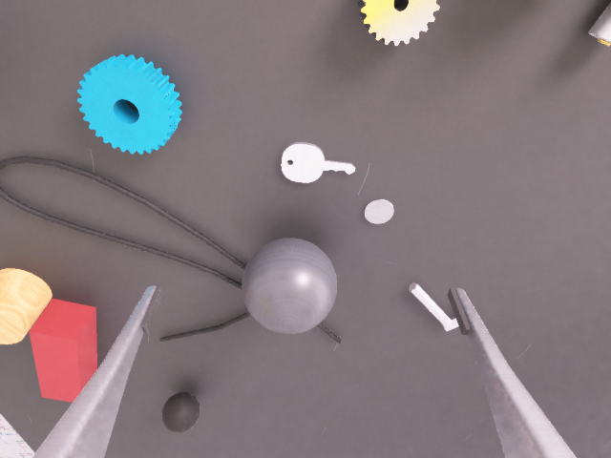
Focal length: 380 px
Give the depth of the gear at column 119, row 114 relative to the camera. approximately 21.7 centimeters
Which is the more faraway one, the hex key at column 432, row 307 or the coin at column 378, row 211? the hex key
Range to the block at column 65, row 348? approximately 31.8 centimeters
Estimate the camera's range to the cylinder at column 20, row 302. approximately 29.5 centimeters
